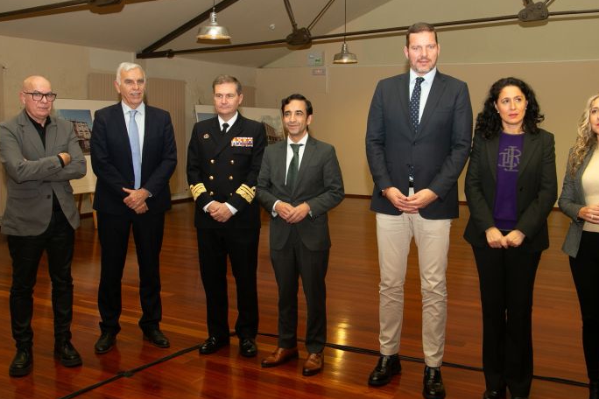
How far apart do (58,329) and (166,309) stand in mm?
1263

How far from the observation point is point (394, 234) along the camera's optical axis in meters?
3.29

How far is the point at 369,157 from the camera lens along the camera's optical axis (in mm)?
3322

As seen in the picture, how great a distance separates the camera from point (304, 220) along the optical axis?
3.58m

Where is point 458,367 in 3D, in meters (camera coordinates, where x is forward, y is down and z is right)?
(3.74, 0.98, 0.93)

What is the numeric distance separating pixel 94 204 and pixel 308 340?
1.56m

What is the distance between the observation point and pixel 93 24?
380 inches

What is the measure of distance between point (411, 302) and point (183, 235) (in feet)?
13.5

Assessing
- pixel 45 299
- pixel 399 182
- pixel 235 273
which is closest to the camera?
pixel 399 182

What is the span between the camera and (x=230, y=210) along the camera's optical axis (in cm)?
372

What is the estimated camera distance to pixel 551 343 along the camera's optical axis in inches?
166

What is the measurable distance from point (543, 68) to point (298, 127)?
9861mm

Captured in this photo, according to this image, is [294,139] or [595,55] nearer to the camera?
[294,139]

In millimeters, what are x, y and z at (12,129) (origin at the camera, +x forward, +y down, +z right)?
(3558, -386, -1571)

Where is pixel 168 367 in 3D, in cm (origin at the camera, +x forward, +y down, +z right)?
(373, 98, -76)

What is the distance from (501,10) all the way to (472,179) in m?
10.1

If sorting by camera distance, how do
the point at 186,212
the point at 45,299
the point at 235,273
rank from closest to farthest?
the point at 235,273, the point at 45,299, the point at 186,212

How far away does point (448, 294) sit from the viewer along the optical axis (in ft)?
17.9

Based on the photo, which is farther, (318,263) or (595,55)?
(595,55)

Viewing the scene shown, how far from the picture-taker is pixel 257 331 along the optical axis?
4063mm

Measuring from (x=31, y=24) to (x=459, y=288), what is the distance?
6.95 m

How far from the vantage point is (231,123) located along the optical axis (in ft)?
12.6

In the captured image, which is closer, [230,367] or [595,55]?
[230,367]
